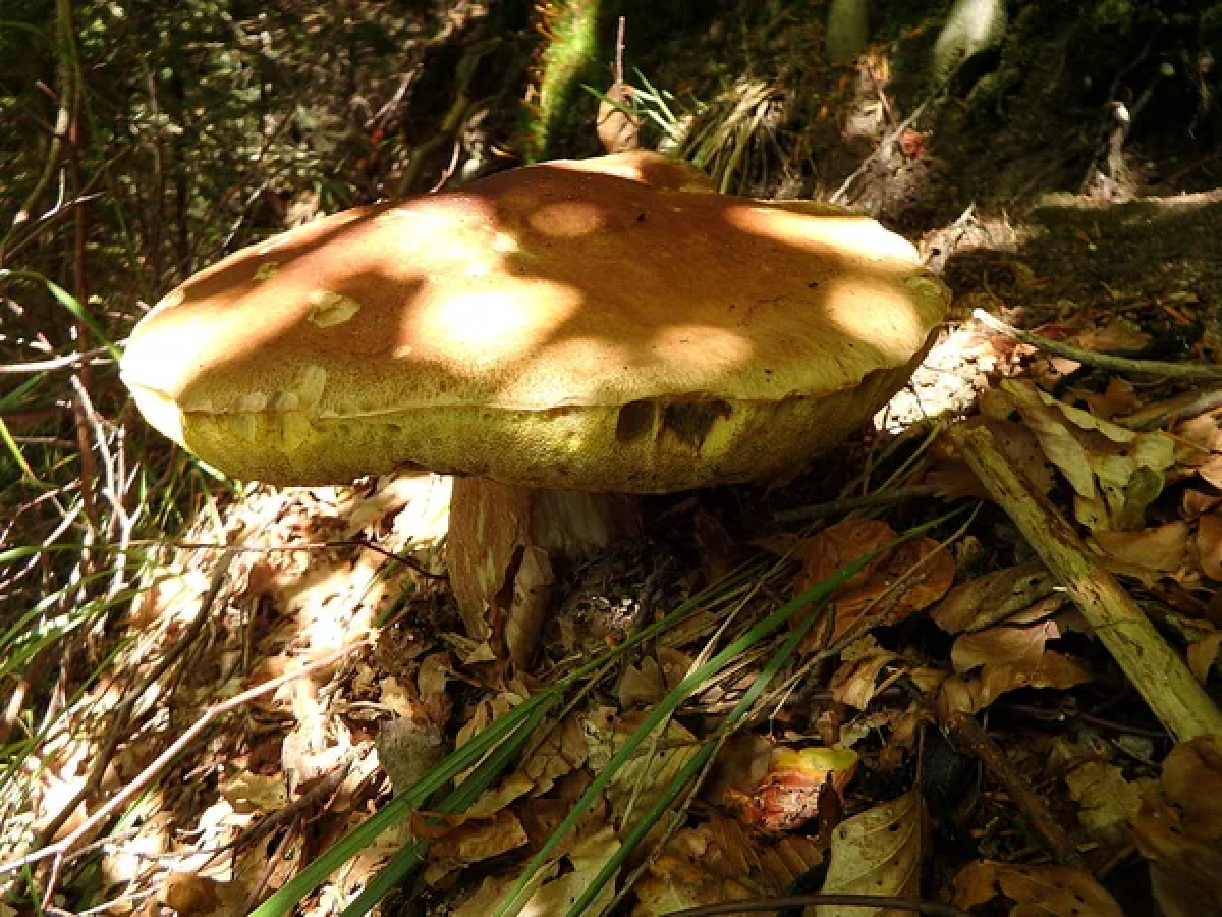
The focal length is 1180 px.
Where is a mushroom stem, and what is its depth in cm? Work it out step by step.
Location: (524, 553)
Edges: (459, 606), (622, 494)
Size in pixels = √((622 - 459)² + (606 - 494)²) = 198 px
Actual size ≈ 6.1 cm
Distance from the camera = focal length × actual size / size in pixels = 1180 × 6.1 / 198 = 36.4 cm
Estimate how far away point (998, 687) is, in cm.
28.0
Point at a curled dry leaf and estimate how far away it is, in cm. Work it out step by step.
Location: (1096, 457)
Edges: (1005, 382), (1151, 502)
Size in pixels = √((1151 - 1005)² + (502 - 382)²) = 189 px
Actual size ≈ 5.1 cm
Distance from the camera = focal length × actual size / size in pixels = 1180 × 5.1 / 189 = 31.8 cm
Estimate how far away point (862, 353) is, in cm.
28.2
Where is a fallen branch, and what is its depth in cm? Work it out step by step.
Location: (1015, 787)
Edges: (954, 714), (1078, 865)
Size in pixels = √((1078 - 954)² + (865 - 714)²) = 195 px
Actual size ≈ 4.4 cm
Distance from the camera = focal length × actual size / size in pixels = 1180 × 4.4 / 195 = 26.6 cm
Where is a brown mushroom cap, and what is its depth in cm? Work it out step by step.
Location: (544, 337)
Edges: (123, 361), (941, 312)
Size in pixels = √((941 - 123)² + (361 - 312)²) = 819 px
Actual size ≈ 19.8 cm
Distance from the camera = focal length × actual size / size in pixels = 1180 × 19.8 / 819 = 28.5 cm
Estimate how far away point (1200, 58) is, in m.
0.401
